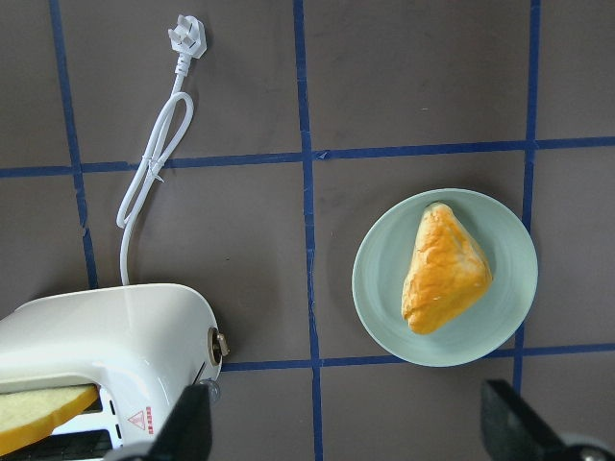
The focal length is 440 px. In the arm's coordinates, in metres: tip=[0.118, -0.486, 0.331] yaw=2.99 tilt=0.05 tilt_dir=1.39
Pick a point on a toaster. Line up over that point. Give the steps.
Toaster: pixel (139, 341)
Going straight down, the gripper lands at: (321, 239)
Offset right in the image ≈ -0.153 m
Offset up in the image ≈ -0.059 m
Image right, in the arm's axes = (cos(yaw), sin(yaw)) = (cos(2.99), sin(2.99)) = (-0.989, 0.151)
Image up, in the arm's axes = (-sin(yaw), cos(yaw)) = (-0.151, -0.989)
Move = offset right * image right + offset up * image up = -0.153 * (-0.989, 0.151) + (-0.059) * (-0.151, -0.989) = (0.160, 0.035) m
New position = tip + move = (0.118, -0.486) + (0.160, 0.035) = (0.278, -0.451) m
Distance to move = sqrt(0.160^2 + 0.035^2) = 0.164 m
Lined up to begin with (within 0.02 m)? 0.164 >= 0.02, so no
